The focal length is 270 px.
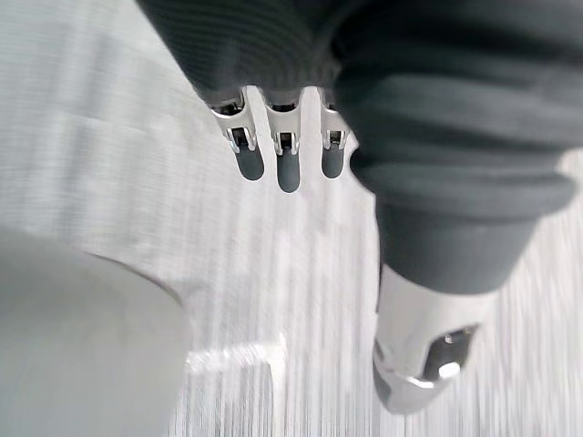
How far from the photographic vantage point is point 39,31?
16.62 inches

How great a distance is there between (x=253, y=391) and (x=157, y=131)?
543mm

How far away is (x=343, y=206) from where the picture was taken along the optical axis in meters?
0.714

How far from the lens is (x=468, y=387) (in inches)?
36.70

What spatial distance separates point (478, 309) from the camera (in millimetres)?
71

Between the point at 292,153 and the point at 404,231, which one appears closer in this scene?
the point at 404,231

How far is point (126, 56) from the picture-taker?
48.2cm

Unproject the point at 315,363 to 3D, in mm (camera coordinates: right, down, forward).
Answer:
(37, 324, 647)

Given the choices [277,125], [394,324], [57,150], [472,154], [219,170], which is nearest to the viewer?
[472,154]

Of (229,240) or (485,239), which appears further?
(229,240)

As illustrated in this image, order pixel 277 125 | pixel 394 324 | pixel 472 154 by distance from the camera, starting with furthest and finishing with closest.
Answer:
pixel 277 125
pixel 394 324
pixel 472 154

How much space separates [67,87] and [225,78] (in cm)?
54.1

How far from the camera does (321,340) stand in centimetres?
65.8

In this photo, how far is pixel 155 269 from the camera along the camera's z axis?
0.483 metres

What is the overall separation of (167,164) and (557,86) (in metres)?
0.549

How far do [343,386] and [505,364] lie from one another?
80.5cm

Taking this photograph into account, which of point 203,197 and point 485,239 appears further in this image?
point 203,197

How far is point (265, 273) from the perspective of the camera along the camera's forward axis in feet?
1.954

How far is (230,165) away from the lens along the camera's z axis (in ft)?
1.863

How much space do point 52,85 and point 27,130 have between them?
8.2 cm

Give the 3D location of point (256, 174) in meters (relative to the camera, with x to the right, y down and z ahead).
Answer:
(-0.028, -0.033, 0.178)

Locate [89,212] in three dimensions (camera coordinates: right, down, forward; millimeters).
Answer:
(-336, -21, 440)

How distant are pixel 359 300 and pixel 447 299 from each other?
69.1 cm
